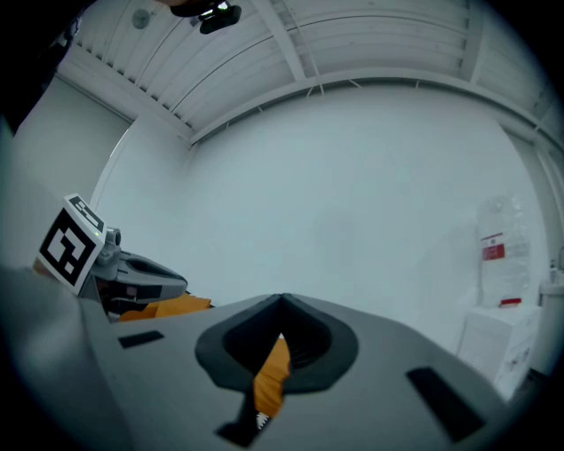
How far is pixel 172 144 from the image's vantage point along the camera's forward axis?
1509 millimetres

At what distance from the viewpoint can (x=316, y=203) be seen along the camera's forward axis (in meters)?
0.74

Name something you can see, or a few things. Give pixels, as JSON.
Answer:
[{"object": "red label", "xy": [492, 250]}]

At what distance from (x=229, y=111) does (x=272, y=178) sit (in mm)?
1358

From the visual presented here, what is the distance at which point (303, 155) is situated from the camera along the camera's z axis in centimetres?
86.7

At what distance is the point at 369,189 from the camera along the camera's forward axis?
0.63 meters

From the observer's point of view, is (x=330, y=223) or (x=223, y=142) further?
(x=223, y=142)

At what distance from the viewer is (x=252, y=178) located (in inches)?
40.03

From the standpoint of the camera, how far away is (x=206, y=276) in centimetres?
97.6

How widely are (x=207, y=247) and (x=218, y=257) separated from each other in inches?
7.22

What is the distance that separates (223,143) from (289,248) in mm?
1557

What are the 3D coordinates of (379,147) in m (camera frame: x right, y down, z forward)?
(0.602, -0.482, 0.646)

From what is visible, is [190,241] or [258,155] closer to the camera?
[258,155]

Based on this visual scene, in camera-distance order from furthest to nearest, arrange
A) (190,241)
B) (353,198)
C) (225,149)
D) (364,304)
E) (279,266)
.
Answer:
(225,149) > (190,241) > (279,266) > (353,198) > (364,304)

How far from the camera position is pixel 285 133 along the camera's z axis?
1011mm

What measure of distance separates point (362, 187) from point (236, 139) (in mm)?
1398

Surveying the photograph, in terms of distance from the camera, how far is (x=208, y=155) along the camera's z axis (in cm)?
153.4

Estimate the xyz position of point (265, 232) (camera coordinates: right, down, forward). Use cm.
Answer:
(-10.6, 4.2, 83.7)
